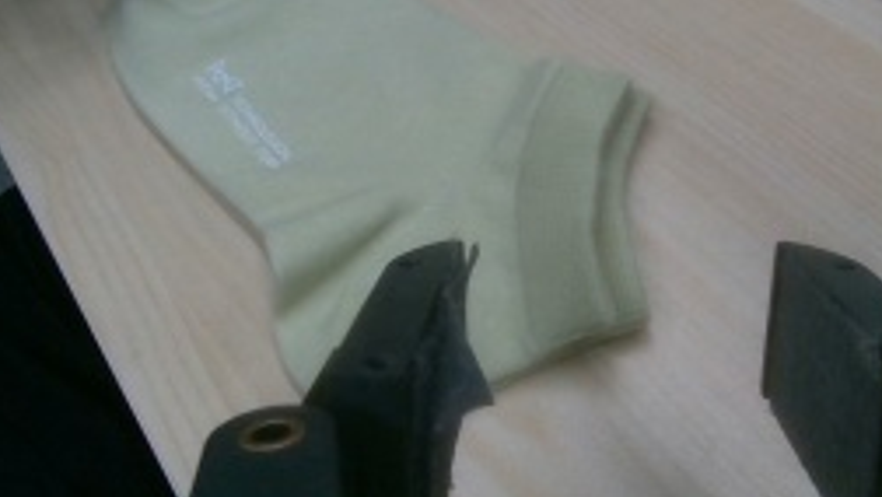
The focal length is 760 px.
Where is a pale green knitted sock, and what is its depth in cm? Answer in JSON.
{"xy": [386, 138], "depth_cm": 19.7}
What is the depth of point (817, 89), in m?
0.191
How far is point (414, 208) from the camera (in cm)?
18.4
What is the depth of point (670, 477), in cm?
14.3
